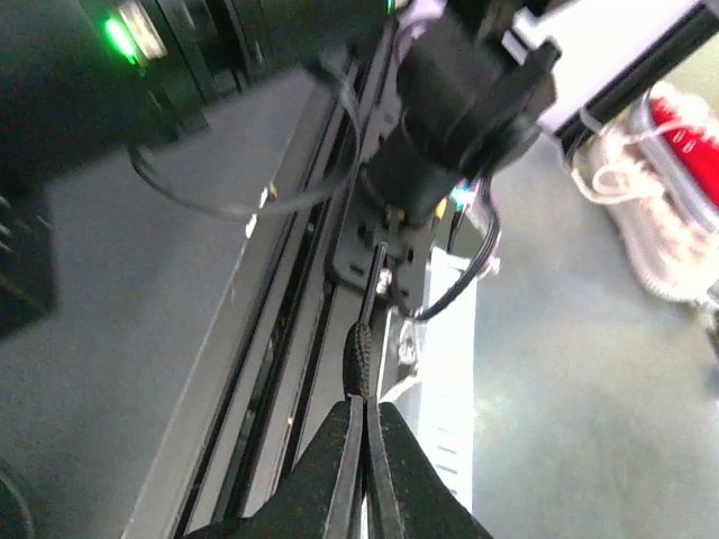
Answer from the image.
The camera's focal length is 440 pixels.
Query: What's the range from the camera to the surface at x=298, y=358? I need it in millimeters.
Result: 243 mm.
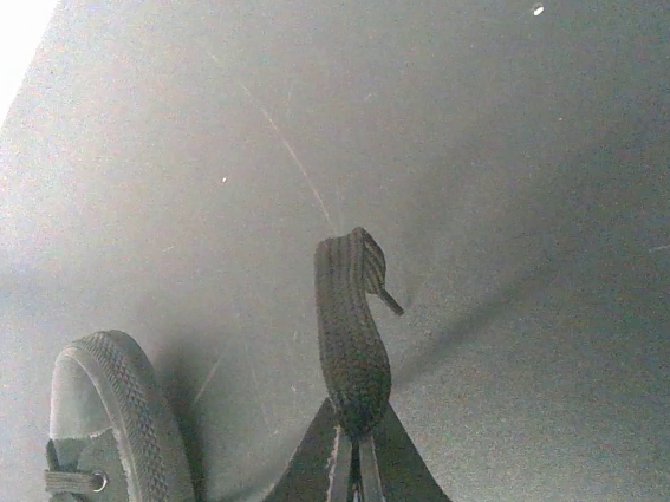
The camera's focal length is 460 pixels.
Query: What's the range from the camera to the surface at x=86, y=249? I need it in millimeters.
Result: 355 mm.
